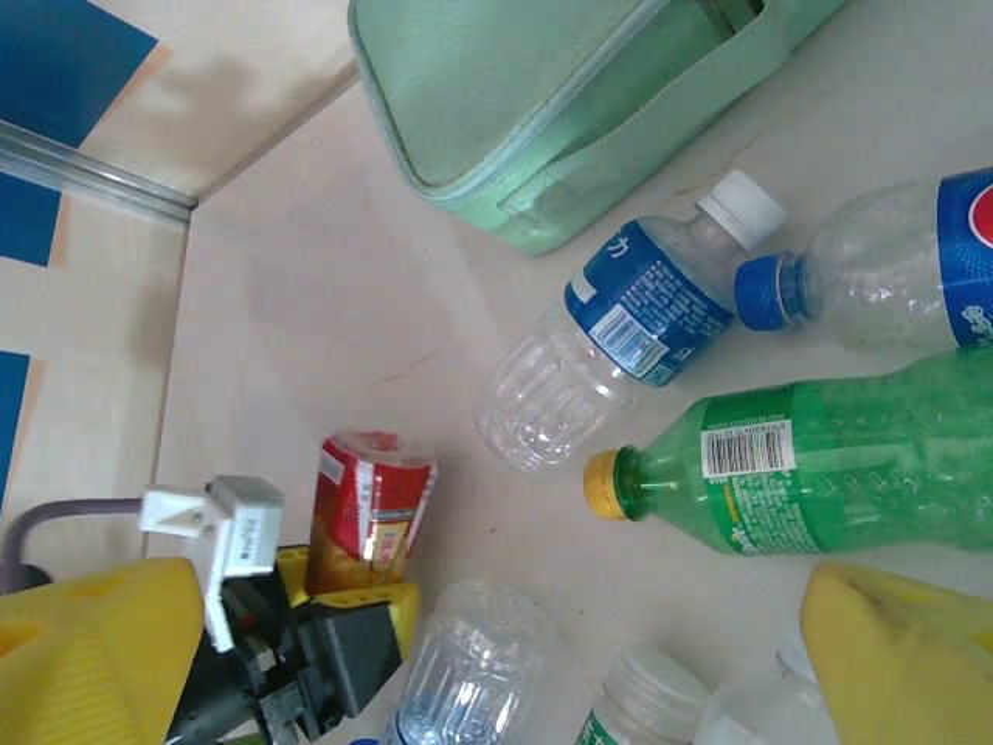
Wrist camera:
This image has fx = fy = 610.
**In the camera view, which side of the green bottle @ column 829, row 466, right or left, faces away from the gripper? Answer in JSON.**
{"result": "right"}

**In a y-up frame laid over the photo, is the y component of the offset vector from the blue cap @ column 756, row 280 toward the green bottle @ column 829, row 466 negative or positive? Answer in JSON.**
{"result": "negative"}

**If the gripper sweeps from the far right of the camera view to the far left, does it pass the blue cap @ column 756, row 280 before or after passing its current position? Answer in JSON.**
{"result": "before"}

